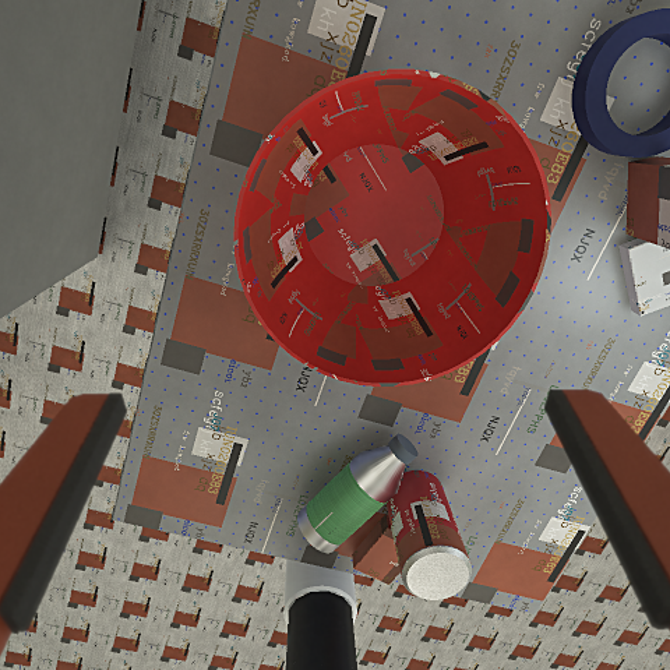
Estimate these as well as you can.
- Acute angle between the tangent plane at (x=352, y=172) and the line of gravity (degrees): 90
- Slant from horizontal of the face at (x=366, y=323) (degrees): 61
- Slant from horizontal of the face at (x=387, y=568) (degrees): 0
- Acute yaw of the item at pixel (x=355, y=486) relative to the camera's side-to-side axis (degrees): 49
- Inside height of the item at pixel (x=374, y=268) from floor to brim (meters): 0.115
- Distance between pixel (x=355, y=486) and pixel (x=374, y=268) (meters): 0.221
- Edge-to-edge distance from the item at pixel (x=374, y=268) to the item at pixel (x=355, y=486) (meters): 0.120
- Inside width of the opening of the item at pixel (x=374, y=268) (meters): 0.220
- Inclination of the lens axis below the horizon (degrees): 68
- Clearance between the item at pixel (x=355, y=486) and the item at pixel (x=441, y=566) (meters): 0.005
